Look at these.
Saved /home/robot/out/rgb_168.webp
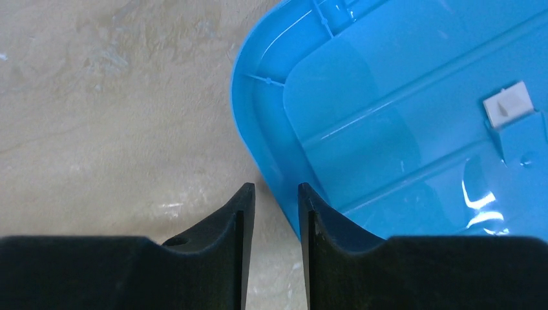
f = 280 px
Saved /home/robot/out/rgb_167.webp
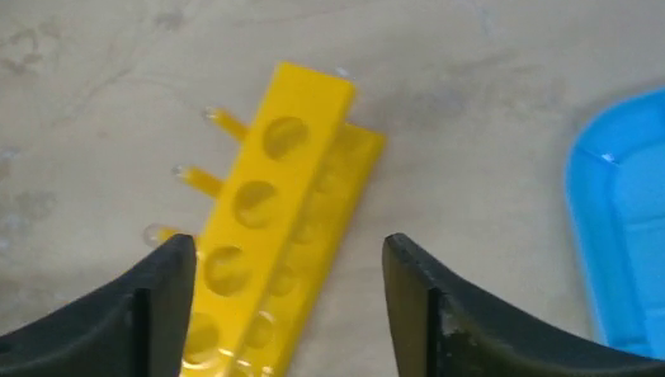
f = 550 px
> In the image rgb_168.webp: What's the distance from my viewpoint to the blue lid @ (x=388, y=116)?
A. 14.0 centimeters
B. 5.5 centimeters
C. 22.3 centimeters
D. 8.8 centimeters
A
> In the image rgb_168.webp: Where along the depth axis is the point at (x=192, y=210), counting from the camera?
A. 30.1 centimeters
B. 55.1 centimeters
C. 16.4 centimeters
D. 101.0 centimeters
C
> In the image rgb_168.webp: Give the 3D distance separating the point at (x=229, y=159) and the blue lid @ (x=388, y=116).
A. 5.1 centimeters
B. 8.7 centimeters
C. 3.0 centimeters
B
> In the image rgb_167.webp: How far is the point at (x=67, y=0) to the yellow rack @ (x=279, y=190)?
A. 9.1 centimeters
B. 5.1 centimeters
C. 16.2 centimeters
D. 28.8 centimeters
D
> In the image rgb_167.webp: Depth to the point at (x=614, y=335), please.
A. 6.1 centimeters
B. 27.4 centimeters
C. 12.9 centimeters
B
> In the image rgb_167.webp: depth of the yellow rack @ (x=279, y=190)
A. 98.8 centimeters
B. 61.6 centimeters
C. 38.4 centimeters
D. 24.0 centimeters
D
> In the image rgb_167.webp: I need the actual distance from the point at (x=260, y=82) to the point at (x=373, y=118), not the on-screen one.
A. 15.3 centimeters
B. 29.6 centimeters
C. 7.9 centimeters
C
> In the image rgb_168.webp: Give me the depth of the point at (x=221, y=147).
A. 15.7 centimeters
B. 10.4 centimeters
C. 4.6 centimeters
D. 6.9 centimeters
A
